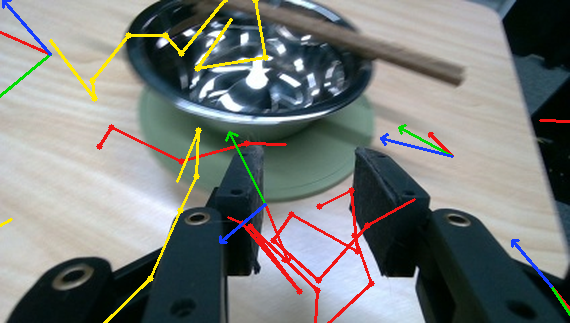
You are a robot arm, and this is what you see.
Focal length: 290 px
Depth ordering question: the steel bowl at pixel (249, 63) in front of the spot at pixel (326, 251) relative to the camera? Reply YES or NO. NO.
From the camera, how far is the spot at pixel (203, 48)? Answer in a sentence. In camera coordinates, the spot at pixel (203, 48) has a depth of 19.5 cm.
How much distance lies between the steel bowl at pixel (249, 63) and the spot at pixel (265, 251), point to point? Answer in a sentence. The spot at pixel (265, 251) lies at a distance from the steel bowl at pixel (249, 63) of about 12.7 cm.
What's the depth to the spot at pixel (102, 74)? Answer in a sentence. By my estimate, the spot at pixel (102, 74) is 20.9 cm from the camera.
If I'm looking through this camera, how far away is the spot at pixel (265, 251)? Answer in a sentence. The camera sees the spot at pixel (265, 251) at a depth of 14.4 cm.
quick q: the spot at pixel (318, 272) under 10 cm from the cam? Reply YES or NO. NO.
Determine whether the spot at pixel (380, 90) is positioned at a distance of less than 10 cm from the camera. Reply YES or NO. NO.
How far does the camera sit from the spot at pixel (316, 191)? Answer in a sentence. By my estimate, the spot at pixel (316, 191) is 16.6 cm from the camera.
